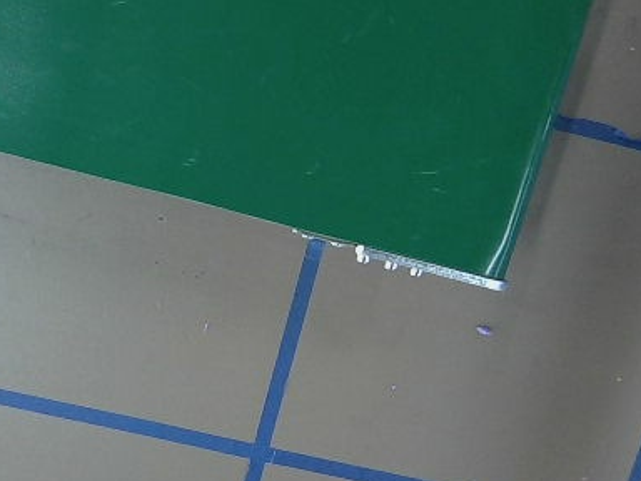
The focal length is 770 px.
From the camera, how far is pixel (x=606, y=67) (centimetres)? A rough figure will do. 46 centimetres.
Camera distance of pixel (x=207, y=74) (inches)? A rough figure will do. 15 inches.
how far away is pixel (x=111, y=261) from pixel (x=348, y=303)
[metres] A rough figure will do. 0.14 metres.
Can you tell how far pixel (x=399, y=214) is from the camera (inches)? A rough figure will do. 15 inches.
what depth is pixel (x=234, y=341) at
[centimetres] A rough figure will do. 47 centimetres.
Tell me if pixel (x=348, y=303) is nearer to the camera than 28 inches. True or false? True.
